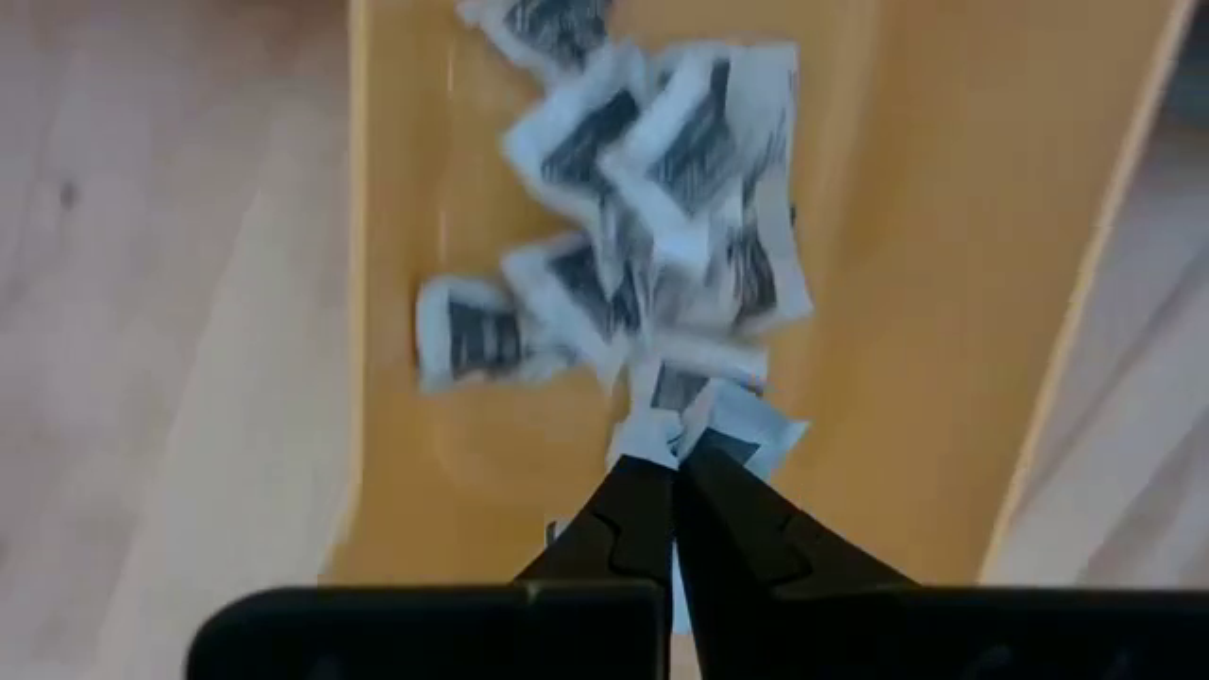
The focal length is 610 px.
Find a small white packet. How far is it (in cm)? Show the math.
Location: (480, 342)
Opposite edges: (488, 282), (497, 378)
Span in pixels = sqrt((497 - 488)**2 + (378 - 282)**2) = 96 px
Actual span ~ 2.7 cm
Depth = focal length * actual span / span in pixels = 610 * 2.7 / 96 = 17.2 cm
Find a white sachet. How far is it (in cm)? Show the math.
Location: (590, 318)
Opposite edges: (533, 244), (633, 342)
Span in pixels = sqrt((633 - 533)**2 + (342 - 244)**2) = 140 px
Actual span ~ 3.7 cm
Depth = focal length * actual span / span in pixels = 610 * 3.7 / 140 = 16.1 cm
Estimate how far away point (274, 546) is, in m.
0.188
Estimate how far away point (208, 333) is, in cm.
16.3
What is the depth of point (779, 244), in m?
0.164
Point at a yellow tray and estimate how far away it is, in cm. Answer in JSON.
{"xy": [979, 97], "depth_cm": 13.5}
